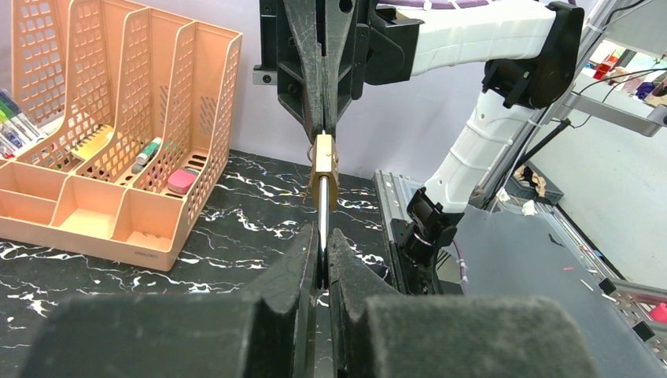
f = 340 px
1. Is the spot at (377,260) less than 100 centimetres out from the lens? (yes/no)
Yes.
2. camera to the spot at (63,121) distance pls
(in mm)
Around 554 millimetres.
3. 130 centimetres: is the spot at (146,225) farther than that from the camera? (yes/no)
No.
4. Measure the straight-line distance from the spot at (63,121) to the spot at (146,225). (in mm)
~231 millimetres
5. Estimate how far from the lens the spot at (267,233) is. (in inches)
The depth is 24.2 inches.
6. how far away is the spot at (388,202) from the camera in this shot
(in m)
It's 0.798 metres away.
